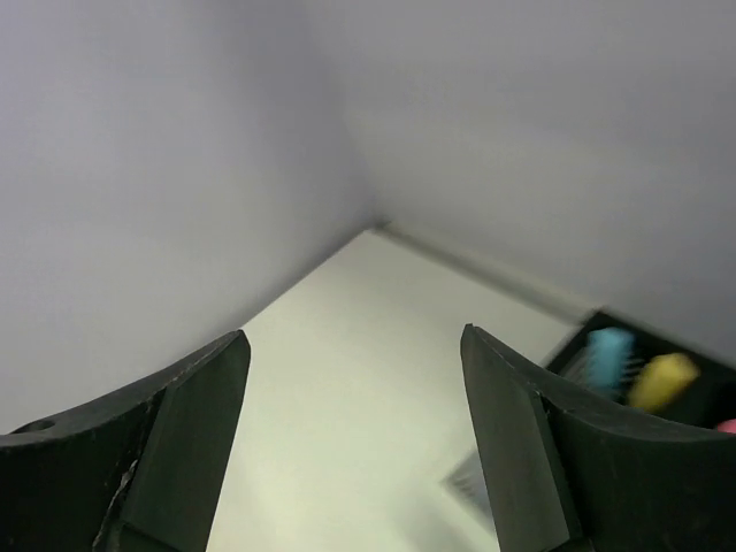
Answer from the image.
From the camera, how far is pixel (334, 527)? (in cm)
45 cm
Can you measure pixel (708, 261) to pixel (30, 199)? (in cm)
71 cm
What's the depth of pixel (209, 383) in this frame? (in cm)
11 cm
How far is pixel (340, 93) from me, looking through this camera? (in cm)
68 cm
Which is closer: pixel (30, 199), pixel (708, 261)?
Pixel (708, 261)
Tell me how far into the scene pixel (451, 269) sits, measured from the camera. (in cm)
67 cm
